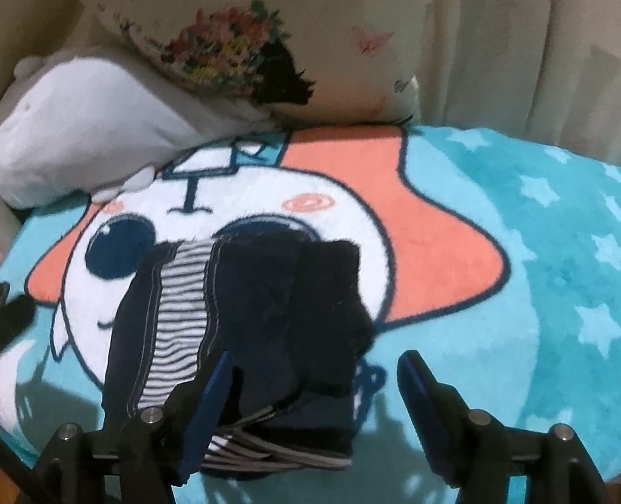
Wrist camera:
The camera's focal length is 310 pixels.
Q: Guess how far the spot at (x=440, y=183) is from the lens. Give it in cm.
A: Approximately 28.9 centimeters.
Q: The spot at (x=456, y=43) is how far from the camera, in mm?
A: About 275 millimeters from the camera.
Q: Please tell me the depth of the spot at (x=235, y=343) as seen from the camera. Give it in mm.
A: The camera is 162 millimeters from the spot at (x=235, y=343).
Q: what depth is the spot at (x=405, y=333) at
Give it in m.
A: The camera is 0.202 meters from the spot at (x=405, y=333).
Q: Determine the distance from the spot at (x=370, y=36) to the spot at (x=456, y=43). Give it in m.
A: They're about 0.131 meters apart.
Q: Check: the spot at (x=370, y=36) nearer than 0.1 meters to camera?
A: no
